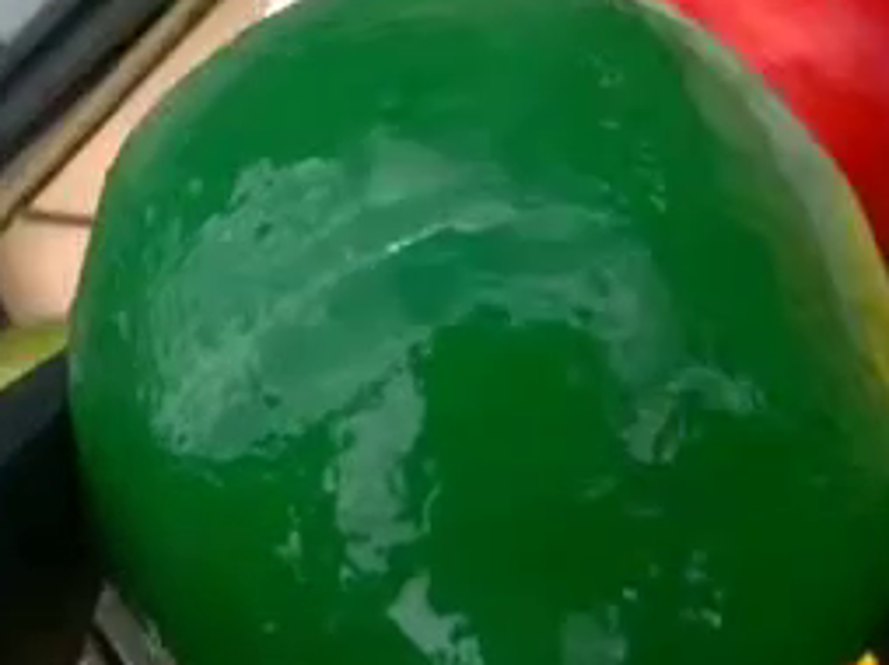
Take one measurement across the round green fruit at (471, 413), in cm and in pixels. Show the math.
Real span ≈ 6.0 cm
Edges: (116, 591), (864, 217)
Span in the image = √((864 - 116)² + (591 - 217)²) = 836 px
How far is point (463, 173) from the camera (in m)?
0.072
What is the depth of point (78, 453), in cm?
8.8
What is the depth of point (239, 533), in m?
0.073
